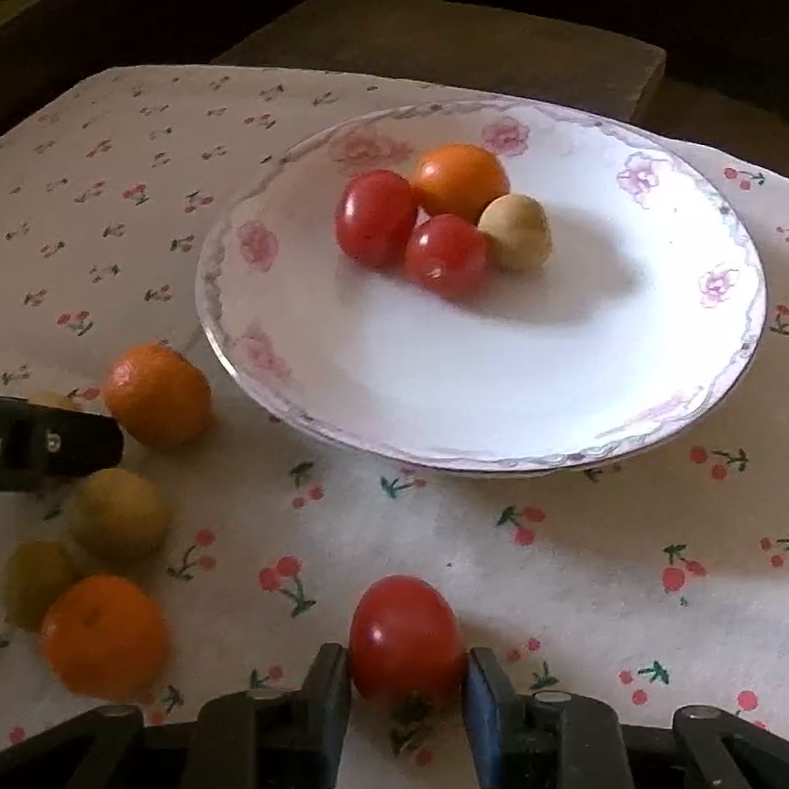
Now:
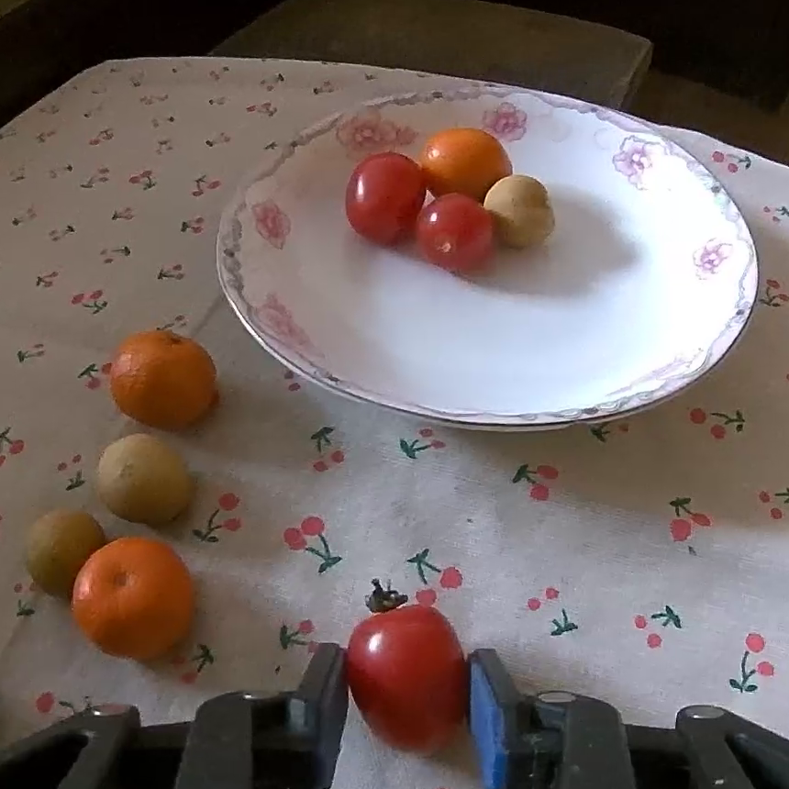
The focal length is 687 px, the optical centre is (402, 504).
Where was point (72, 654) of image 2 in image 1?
[43, 690]
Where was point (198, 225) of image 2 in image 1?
[188, 243]
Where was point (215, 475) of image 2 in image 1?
[191, 510]
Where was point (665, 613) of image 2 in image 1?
[653, 668]
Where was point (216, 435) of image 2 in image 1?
[195, 468]
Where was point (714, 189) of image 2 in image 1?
[722, 210]
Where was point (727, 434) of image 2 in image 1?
[729, 474]
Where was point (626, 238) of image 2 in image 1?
[628, 260]
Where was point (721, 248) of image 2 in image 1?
[728, 274]
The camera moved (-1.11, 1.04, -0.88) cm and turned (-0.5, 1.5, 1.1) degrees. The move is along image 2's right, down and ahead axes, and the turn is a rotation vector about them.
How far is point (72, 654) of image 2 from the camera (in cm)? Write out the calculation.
In image 1: (43, 690)
Lens distortion: too large to triangulate
Depth ≈ 18.5 cm
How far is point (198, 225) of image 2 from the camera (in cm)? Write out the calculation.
In image 1: (188, 243)
Lens distortion: too large to triangulate
Depth ≈ 27.5 cm
